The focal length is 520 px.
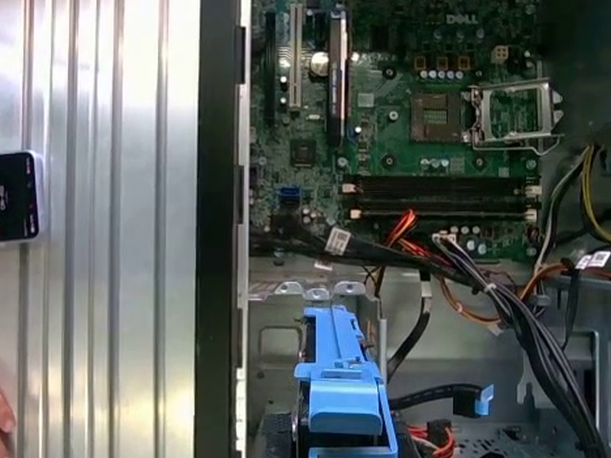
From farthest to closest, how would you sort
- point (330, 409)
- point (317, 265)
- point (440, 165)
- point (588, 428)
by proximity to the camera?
point (440, 165)
point (317, 265)
point (588, 428)
point (330, 409)

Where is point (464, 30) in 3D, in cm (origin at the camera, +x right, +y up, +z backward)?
(13.3, 16.6, -43.4)

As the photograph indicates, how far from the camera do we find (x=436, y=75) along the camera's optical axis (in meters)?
0.431

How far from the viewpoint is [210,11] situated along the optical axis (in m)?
0.273

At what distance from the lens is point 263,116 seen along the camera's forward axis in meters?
0.432

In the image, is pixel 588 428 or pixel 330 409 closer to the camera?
pixel 330 409

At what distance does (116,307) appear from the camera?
44.3 cm

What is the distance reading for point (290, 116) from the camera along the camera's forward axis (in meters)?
0.431

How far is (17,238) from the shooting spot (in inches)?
17.15

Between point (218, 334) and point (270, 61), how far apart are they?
0.252 meters

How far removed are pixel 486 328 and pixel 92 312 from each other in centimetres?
33.8

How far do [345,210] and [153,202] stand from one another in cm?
16.5

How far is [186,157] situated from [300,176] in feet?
0.336

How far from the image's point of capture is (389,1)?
435 millimetres

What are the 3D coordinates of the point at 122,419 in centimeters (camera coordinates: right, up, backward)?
(-15.7, -16.3, -44.0)

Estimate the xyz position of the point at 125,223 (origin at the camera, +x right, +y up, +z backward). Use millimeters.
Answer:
(-154, 4, -445)

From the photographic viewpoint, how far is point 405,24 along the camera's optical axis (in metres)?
0.434

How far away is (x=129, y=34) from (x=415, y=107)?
0.255 metres

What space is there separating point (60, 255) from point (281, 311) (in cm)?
19.7

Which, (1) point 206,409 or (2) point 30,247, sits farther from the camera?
(2) point 30,247

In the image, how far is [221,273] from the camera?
271 mm

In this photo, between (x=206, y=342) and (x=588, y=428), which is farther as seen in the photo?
(x=588, y=428)

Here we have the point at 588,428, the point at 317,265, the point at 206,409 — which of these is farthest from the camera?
the point at 317,265
